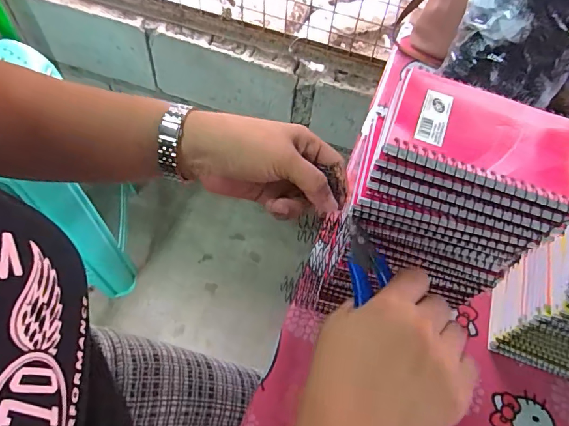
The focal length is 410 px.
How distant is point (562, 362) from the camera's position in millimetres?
453

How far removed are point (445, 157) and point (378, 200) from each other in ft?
0.19

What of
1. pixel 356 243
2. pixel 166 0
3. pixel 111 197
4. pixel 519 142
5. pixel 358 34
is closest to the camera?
pixel 519 142

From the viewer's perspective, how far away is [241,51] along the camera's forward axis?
1.04 m

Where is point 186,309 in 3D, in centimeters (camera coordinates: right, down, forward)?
(-28.3, 28.1, 121.5)

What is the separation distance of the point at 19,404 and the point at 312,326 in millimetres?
320

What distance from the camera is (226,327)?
1201 millimetres

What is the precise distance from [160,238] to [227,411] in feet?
2.94

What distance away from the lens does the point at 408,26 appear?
2.589 feet

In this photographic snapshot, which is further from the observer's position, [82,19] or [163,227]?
[163,227]

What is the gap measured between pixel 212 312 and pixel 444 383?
1.06m

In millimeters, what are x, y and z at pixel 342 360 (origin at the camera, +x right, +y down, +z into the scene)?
(33, 84, 234)

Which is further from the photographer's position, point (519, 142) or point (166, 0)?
point (166, 0)

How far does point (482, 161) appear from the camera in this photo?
0.26 metres

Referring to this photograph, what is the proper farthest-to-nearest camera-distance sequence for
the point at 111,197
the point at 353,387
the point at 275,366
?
the point at 111,197
the point at 275,366
the point at 353,387

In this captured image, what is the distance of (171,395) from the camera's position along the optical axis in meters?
0.47

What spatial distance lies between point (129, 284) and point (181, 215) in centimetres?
27.4

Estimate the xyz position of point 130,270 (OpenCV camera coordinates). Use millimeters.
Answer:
(-444, 166, 1207)

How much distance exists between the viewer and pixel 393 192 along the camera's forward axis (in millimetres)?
292

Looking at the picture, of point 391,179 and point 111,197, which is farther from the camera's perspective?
point 111,197

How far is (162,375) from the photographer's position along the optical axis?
0.48 metres

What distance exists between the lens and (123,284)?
1.20 m

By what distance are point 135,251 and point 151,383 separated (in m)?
0.84
